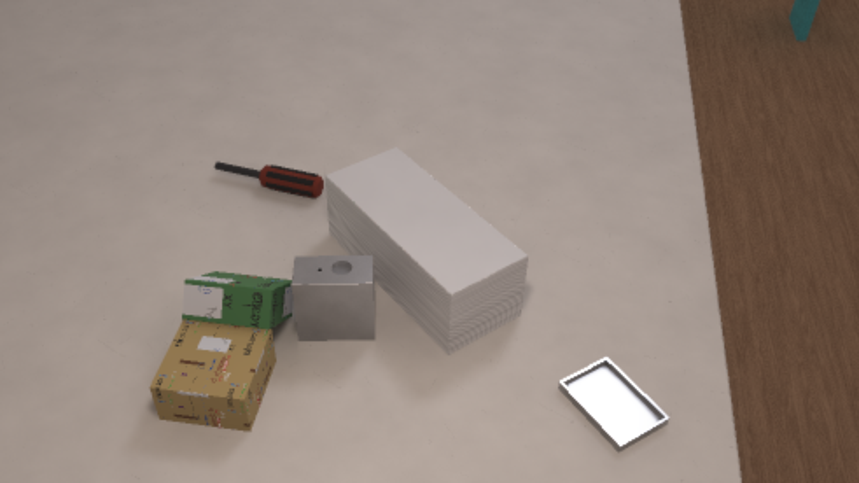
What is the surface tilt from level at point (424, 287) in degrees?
90

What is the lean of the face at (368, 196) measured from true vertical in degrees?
90

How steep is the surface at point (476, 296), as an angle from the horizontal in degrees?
90

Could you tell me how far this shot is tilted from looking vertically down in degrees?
49

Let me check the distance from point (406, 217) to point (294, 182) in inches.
7.7

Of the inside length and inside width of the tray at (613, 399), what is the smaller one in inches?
2.1

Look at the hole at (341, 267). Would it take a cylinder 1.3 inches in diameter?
No

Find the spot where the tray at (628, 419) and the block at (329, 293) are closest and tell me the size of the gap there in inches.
7.1

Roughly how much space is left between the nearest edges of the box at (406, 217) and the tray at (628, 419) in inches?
3.5

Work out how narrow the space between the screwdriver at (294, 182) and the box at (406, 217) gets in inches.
2.2

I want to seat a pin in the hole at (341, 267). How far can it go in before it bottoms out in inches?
0.2

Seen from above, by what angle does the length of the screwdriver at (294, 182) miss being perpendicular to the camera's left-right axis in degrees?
73

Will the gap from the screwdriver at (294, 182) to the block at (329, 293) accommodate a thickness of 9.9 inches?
No

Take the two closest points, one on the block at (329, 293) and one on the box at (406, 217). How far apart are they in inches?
0.9

